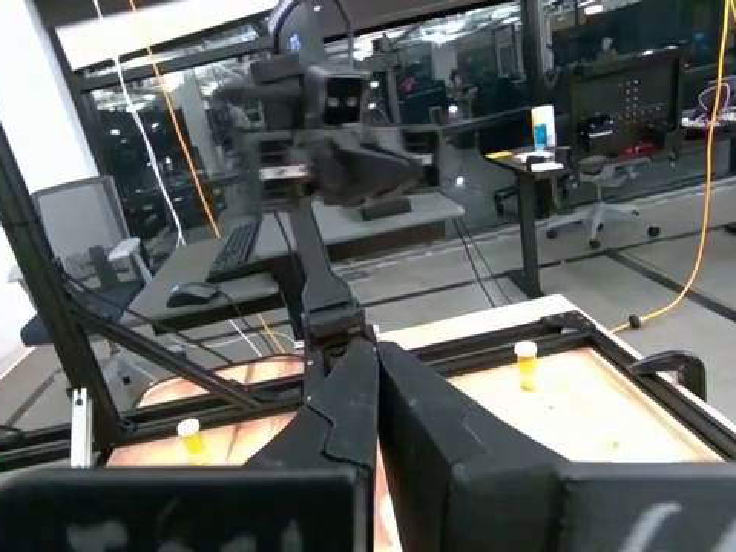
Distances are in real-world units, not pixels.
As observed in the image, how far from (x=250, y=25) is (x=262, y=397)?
3224mm

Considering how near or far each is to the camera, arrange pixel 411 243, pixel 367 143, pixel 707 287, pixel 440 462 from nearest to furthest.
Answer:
pixel 440 462 → pixel 367 143 → pixel 411 243 → pixel 707 287

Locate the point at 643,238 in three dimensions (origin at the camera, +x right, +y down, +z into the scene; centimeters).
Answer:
(177.3, -24.4, 333.2)

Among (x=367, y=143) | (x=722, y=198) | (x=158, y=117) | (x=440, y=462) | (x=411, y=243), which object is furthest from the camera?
(x=722, y=198)

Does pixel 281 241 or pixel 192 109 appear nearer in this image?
pixel 281 241

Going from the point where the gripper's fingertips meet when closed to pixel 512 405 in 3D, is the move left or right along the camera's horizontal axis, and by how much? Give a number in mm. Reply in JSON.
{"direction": "right", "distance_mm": 182}

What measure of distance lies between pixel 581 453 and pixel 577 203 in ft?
11.487

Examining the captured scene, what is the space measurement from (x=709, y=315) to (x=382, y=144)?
2.489 m

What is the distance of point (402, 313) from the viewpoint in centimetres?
291.3

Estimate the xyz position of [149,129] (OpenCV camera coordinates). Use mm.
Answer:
(-1548, -1037, 3403)

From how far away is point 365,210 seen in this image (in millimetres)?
1137

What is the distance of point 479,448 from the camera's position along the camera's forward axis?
0.206 ft

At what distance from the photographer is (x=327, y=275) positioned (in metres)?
0.713

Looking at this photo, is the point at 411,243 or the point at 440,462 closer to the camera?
the point at 440,462

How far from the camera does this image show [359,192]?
0.421m

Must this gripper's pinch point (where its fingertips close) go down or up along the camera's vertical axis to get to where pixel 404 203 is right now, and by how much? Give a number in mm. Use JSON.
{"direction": "up", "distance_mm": 185}

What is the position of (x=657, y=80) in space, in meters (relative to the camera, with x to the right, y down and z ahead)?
(1.236, -0.840, 2.210)

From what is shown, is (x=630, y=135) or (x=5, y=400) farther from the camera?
(x=5, y=400)

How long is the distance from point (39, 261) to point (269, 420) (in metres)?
0.377

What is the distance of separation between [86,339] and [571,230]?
3553 mm

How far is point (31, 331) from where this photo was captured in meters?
2.235

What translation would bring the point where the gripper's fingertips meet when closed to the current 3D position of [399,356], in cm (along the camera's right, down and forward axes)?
(0.3, -0.3, -1.4)

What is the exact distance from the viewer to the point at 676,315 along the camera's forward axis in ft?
7.883

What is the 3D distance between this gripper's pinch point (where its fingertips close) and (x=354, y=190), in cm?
32.5

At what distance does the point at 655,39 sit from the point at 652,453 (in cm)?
404.2

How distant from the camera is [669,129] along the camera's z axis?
226.9cm

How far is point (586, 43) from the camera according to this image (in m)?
3.624
